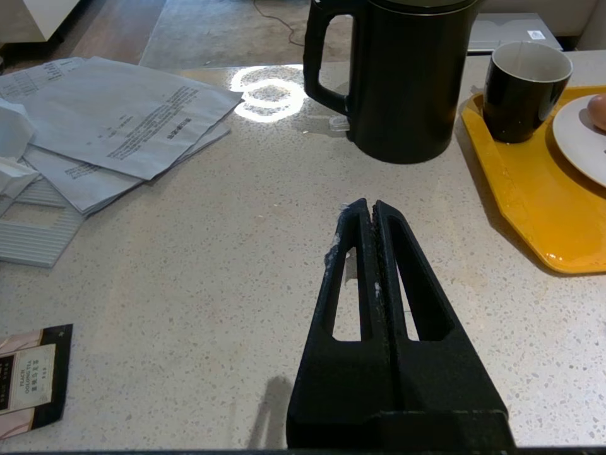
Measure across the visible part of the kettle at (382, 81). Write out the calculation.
Physical span ≈ 17.6 cm
Opposite edges: (304, 81), (460, 81)
Span in pixels = 460 − 304 = 156 px
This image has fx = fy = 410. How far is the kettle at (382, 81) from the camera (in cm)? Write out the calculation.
Distance from the camera = focal length × physical span ÷ span in pixels = 410 × 17.6 ÷ 156 = 46.3 cm
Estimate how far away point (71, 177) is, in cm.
48.9
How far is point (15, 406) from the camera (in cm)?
33.7
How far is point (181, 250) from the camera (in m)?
0.43
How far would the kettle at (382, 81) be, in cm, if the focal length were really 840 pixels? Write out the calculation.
Distance from the camera = focal length × physical span ÷ span in pixels = 840 × 17.6 ÷ 156 = 94.8 cm
